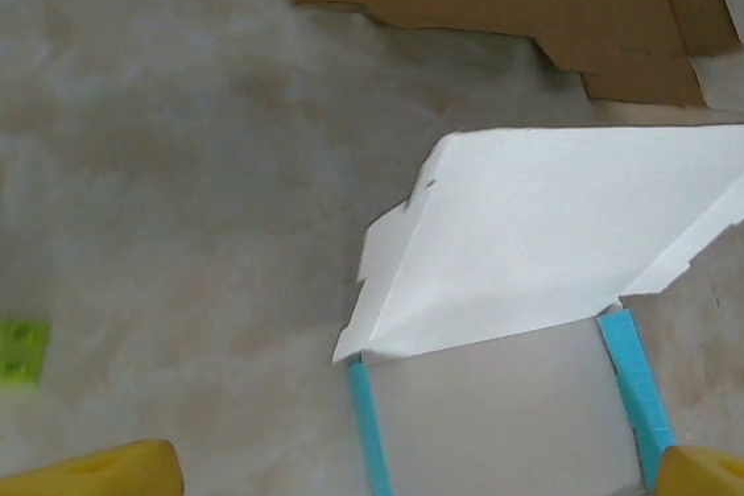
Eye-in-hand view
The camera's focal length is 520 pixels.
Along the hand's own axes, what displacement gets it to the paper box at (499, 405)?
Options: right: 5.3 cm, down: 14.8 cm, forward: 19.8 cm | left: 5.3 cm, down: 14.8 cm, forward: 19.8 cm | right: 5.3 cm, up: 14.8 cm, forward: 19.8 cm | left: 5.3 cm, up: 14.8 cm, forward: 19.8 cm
right: 5.3 cm, down: 14.8 cm, forward: 19.8 cm
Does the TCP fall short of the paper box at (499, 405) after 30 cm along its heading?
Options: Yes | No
No
